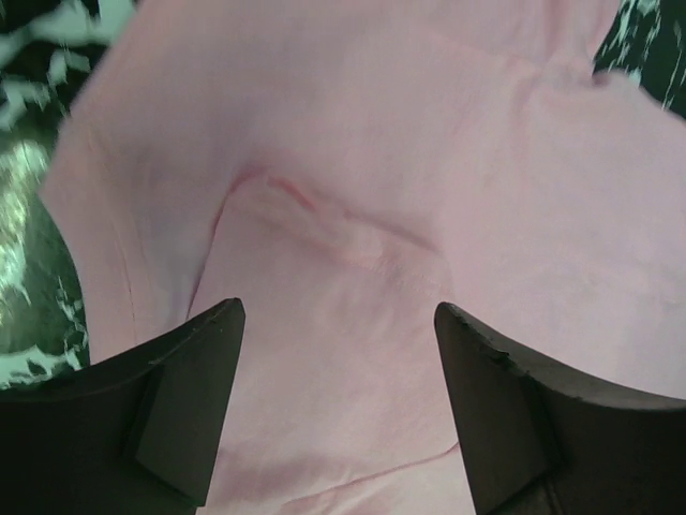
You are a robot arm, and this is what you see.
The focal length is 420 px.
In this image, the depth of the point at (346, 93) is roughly 19 cm.
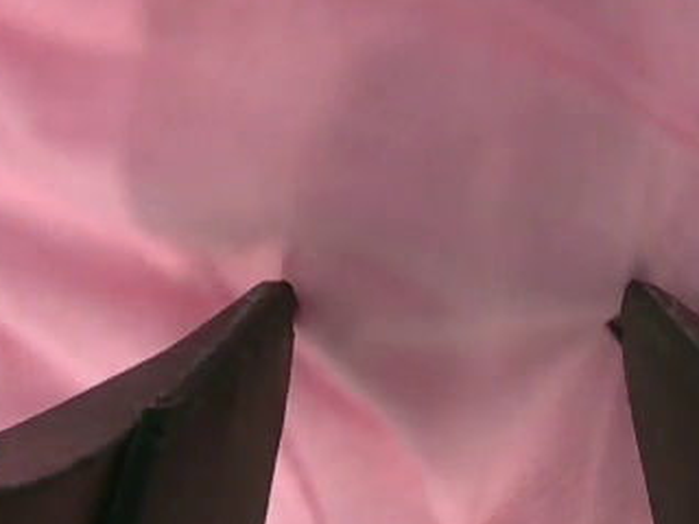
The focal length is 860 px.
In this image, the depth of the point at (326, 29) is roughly 14 cm.
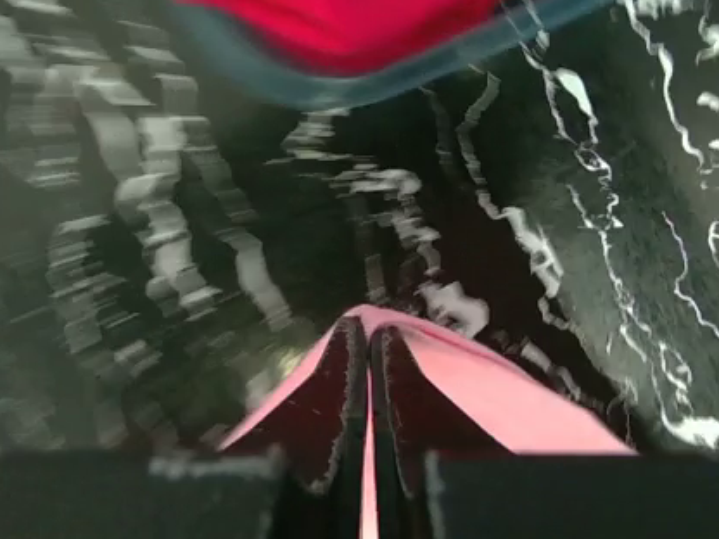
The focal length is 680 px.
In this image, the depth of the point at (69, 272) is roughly 40 cm.
